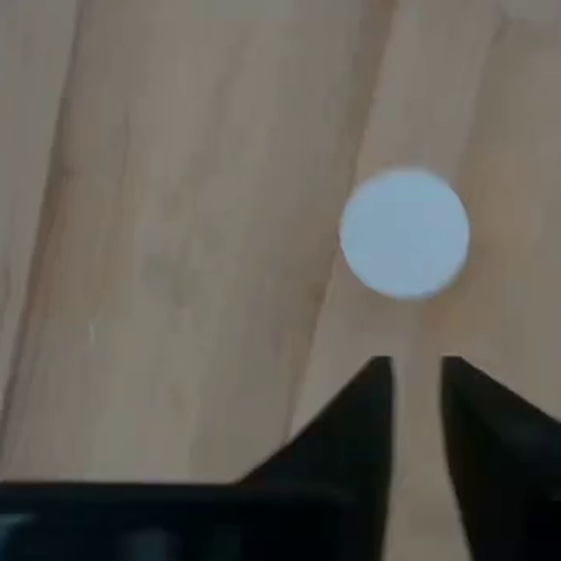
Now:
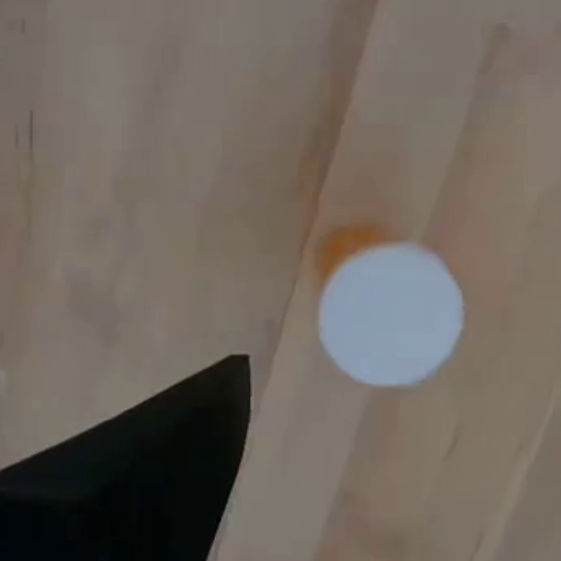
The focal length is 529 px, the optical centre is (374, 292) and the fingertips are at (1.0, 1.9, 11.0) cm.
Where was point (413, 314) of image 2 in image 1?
[425, 228]
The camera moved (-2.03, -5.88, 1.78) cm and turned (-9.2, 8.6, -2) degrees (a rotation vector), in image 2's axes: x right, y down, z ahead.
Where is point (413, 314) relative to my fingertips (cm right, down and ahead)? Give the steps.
Same point in image 1: (425, 228)
Lens distortion: small
Without the rotation = (425, 228) rotated by (9.2, -8.6, 2) degrees = (349, 140)
Shift in y = 140 - 314 = -174 px
Pixels from centre = 140 - 292 = -152 px
Depth = (focal length * move down - pixels from centre * move ahead) / shift = (529 * (-5.88) - (-152) * 1.78) / (-174) = (-3110.52 - (-270.56)) / (-174) = -2839.96 / (-174) = 16.3 cm
Right of the camera = (x - centre x) * depth / focal length = (413 - 374) * 16.3 / 529 = 1.2 cm
Down from the camera = (y - centre y) * depth / focal length = (314 - 292) * 16.3 / 529 = 0.7 cm
Offset = (right, down, depth) - fingertips = (1.2, 0.7, 16.3) - (1.0, 1.9, 11.0) = (0.2, -1.2, 5.3) cm
If I closed now, would that point be between the fingertips? no
